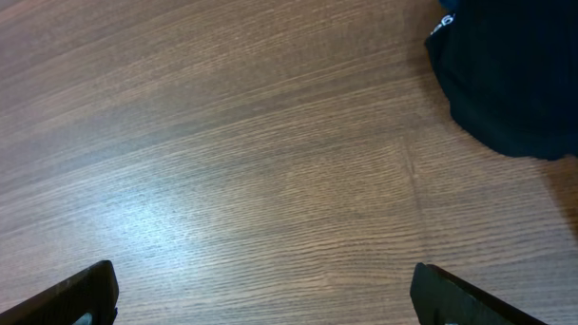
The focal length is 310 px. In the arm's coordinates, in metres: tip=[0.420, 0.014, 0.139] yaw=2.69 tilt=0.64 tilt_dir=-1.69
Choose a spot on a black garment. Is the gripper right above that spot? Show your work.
Black garment: pixel (503, 51)
Going straight down, the gripper lands at: (317, 241)
Offset right in the image: about 0.127 m
Offset up in the image: about 0.125 m
Image right, in the arm's axes = (cos(yaw), sin(yaw)) = (cos(2.69), sin(2.69)) = (-0.900, 0.436)
Image up, in the arm's axes = (-sin(yaw), cos(yaw)) = (-0.436, -0.900)
Move = offset right * image right + offset up * image up = 0.127 * (-0.900, 0.436) + 0.125 * (-0.436, -0.900) = (-0.169, -0.057) m
Goal = tip + move = (0.420, 0.014) + (-0.169, -0.057) = (0.251, -0.043) m
Distance to move = sqrt((-0.169)^2 + (-0.057)^2) = 0.178 m
Lined up (within 0.02 m)? 0.178 >= 0.02, so no
